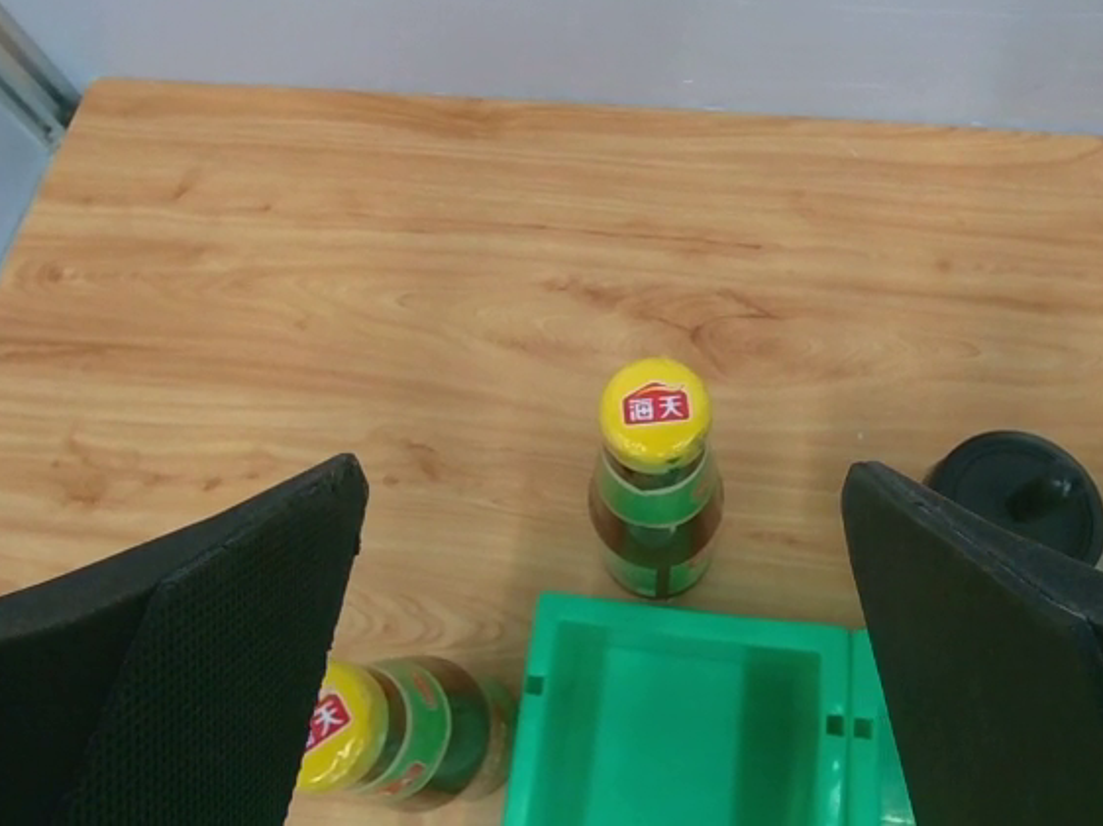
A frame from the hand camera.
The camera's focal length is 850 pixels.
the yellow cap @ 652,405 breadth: 3 cm.
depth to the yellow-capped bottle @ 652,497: 27 cm.
